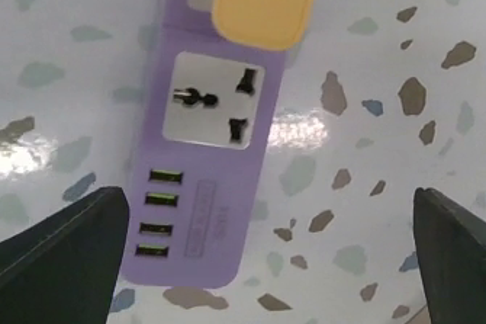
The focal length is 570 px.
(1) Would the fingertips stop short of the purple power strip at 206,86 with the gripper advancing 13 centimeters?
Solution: No.
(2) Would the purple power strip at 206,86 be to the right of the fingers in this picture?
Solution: No.
